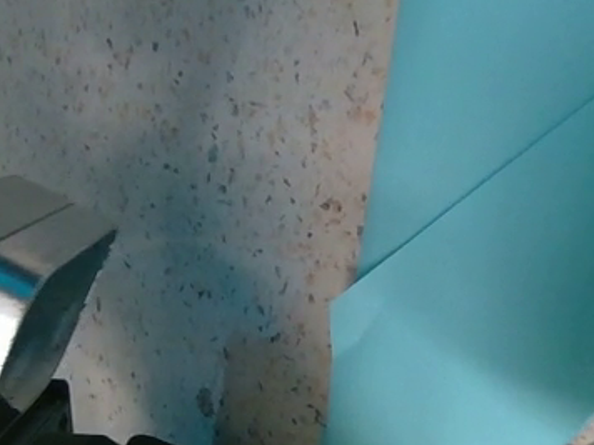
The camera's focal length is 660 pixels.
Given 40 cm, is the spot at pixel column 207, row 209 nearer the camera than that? Yes.
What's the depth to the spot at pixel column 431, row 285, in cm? 12.9
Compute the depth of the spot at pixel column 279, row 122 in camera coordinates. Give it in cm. 15.7
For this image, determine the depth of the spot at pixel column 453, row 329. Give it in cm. 12.6
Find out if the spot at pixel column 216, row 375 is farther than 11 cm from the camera Yes.
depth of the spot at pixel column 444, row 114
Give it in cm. 12.4
